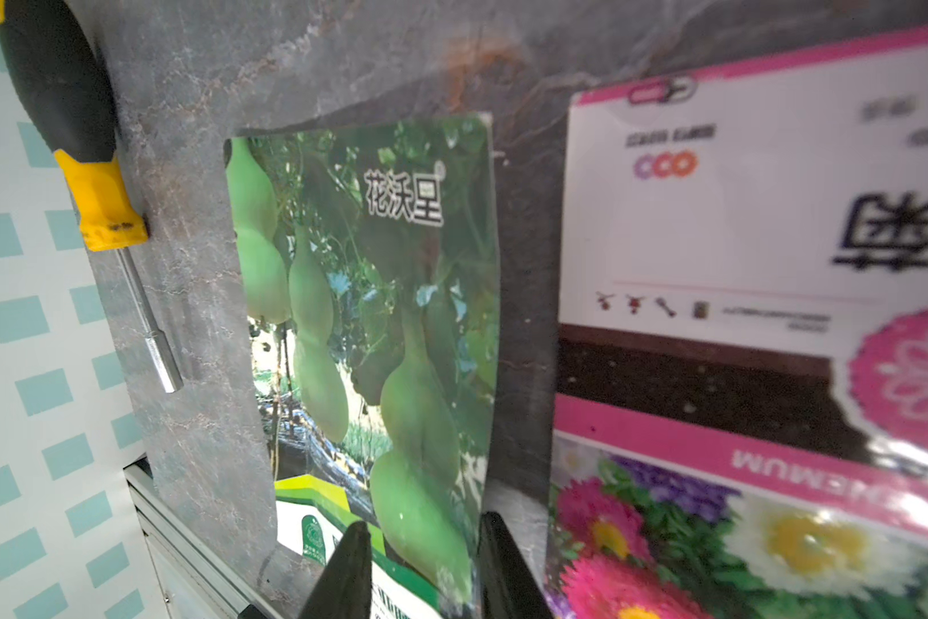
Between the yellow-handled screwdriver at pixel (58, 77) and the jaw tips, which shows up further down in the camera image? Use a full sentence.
In the camera image, the jaw tips appear further down.
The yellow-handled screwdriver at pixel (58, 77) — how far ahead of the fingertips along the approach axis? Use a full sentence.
Ignoring sideways offset, the yellow-handled screwdriver at pixel (58, 77) is ahead of the fingertips along the gripper's axis by 12.6 cm.
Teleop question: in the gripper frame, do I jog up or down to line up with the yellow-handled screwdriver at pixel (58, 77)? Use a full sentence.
In gripper coordinates, pointing straight at the yellow-handled screwdriver at pixel (58, 77) requires the gripper to move up.
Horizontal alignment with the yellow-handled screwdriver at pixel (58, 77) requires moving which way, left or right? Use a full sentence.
To grasp the yellow-handled screwdriver at pixel (58, 77), the jaws have to slide left.
